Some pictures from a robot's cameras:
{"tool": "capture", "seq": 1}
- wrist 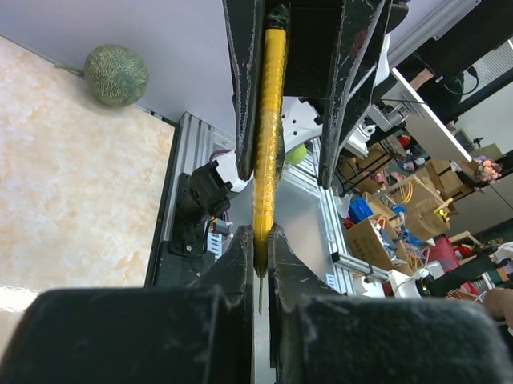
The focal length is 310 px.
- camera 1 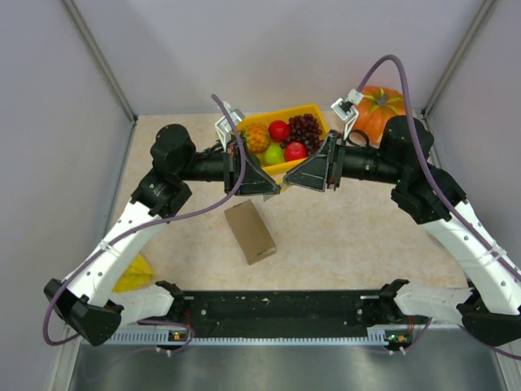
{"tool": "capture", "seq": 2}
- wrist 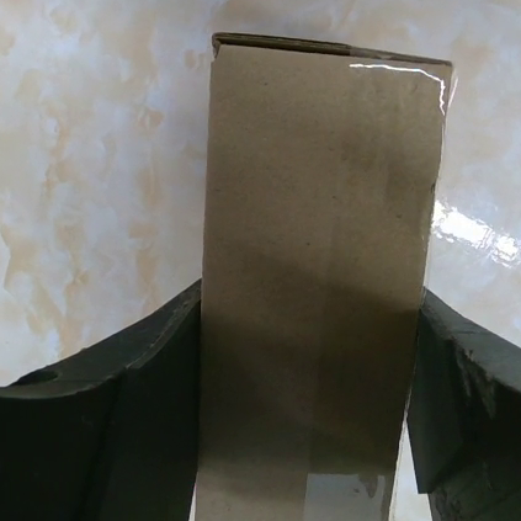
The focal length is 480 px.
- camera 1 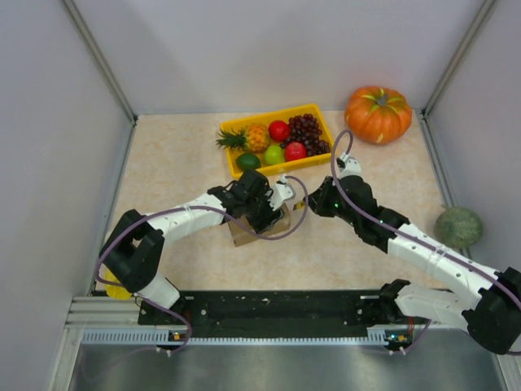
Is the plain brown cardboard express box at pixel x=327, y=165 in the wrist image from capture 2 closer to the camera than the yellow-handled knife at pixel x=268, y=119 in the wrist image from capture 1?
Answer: yep
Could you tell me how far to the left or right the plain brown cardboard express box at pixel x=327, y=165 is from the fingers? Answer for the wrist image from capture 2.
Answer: right: 0.004 metres
